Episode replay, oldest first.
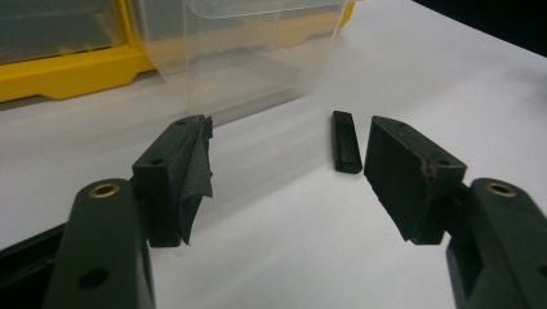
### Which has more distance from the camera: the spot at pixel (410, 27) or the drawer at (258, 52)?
the spot at pixel (410, 27)

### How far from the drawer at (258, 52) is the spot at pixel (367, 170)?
0.101 m

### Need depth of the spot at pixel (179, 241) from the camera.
0.081 m

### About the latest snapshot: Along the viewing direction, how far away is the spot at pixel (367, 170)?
0.110 m

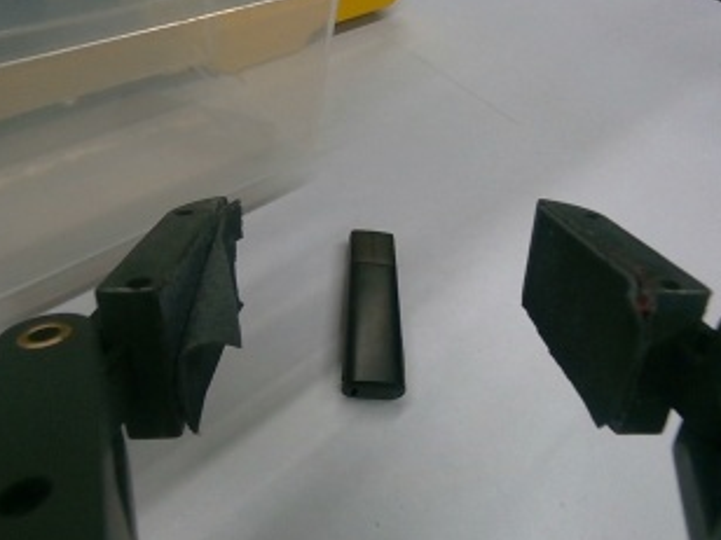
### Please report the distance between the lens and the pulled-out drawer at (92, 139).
0.195 m

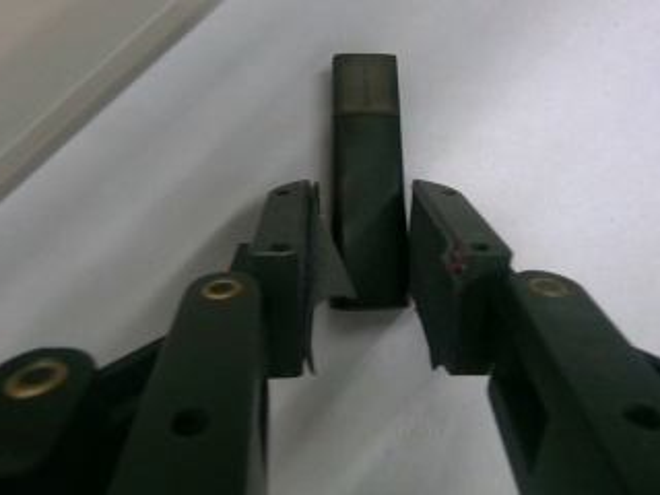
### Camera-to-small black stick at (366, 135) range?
0.101 m

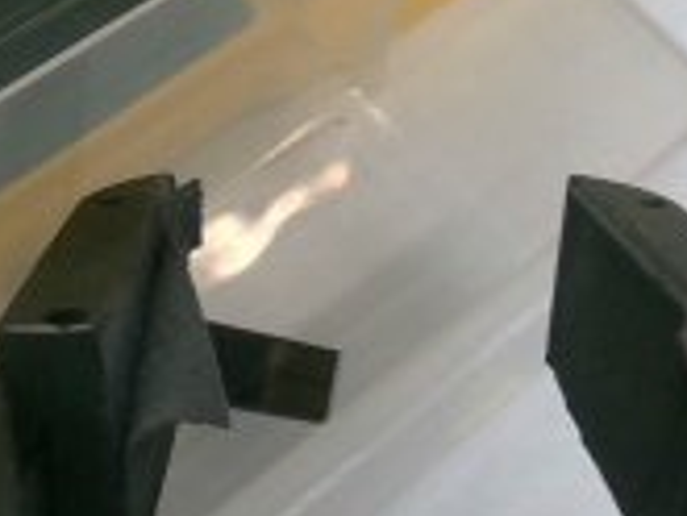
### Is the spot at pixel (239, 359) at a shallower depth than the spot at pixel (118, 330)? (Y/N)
N

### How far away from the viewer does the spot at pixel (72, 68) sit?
0.137 m

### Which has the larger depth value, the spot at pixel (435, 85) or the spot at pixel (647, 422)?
the spot at pixel (435, 85)

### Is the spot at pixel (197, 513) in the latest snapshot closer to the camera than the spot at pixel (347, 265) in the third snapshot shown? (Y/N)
N

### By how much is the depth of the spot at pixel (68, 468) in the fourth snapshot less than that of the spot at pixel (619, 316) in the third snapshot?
0.021 m

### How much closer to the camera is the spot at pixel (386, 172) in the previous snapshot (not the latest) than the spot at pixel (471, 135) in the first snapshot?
0.147 m

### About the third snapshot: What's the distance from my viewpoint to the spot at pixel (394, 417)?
0.103 m

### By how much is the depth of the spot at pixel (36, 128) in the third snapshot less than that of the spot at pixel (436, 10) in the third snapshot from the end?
0.199 m

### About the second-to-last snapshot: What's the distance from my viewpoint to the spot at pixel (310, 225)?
0.092 m

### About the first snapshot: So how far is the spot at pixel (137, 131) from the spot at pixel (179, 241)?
0.130 m

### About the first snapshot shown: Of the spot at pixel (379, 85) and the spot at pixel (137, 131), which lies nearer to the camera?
the spot at pixel (137, 131)

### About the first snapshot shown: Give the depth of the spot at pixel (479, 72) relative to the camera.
0.338 m

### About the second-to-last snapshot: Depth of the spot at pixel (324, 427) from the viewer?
0.103 m

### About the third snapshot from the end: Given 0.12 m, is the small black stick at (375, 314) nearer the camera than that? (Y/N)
N

